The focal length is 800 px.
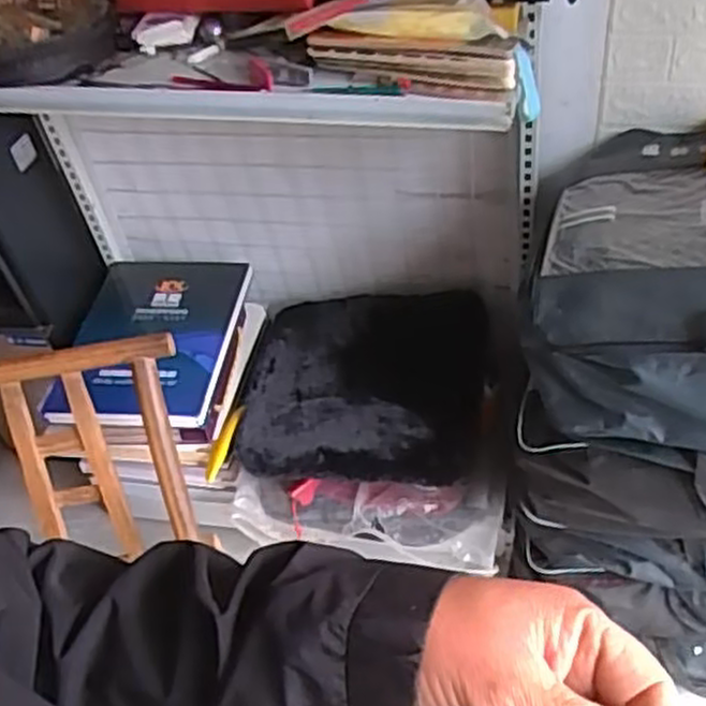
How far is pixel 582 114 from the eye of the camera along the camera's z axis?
1402 mm

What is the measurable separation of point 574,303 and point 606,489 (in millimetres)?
324

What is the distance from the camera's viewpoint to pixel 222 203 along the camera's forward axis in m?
1.761

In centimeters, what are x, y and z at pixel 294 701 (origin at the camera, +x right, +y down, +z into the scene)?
(-2.3, 14.1, 31.4)

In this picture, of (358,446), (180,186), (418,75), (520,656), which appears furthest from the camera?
(180,186)

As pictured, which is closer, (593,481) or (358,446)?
(593,481)

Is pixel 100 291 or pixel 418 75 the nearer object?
pixel 418 75

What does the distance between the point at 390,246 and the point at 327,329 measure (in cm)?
22.3

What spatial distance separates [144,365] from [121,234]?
664 millimetres

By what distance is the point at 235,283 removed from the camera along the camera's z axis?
5.780 feet

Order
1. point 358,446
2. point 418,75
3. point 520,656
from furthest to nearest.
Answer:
point 358,446 > point 418,75 > point 520,656

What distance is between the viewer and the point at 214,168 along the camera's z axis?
5.533 feet

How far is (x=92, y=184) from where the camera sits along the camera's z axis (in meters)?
1.759

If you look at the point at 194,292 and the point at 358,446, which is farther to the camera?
the point at 194,292

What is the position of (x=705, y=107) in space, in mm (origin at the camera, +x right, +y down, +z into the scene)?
(584, -399, 1323)

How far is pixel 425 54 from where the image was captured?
1.090m

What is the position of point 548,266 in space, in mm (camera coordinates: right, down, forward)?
(292, -123, 1178)

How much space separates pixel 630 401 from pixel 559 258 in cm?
24.2

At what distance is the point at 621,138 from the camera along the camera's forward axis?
1394mm

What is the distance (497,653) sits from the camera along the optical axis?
29.1 cm

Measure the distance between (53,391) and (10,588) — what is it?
1.247 m

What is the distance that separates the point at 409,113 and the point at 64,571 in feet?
2.801

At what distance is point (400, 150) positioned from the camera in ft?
5.029
